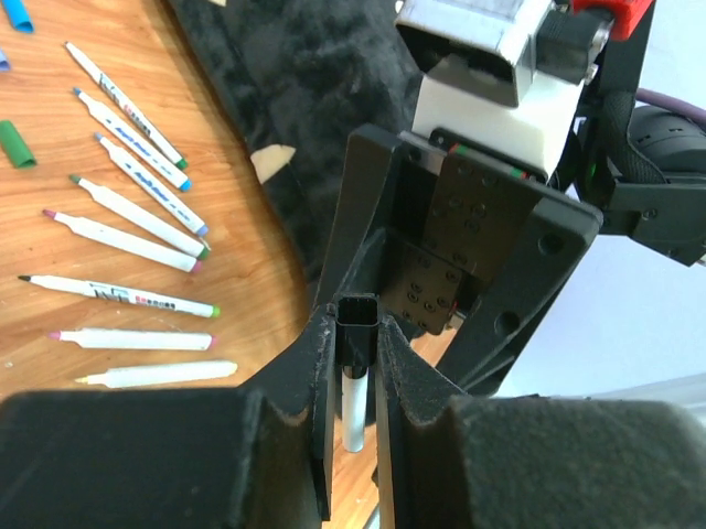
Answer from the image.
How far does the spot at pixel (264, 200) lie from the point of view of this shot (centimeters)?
Around 46.7 centimeters.
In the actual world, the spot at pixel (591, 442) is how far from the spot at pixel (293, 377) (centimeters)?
Somewhere around 6.4 centimeters.
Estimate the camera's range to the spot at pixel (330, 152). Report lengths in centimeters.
Approximately 40.5 centimeters.
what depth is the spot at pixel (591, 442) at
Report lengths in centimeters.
Around 3.3 centimeters.
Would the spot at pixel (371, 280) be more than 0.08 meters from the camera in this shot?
Yes.
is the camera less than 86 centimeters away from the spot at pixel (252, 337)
Yes.
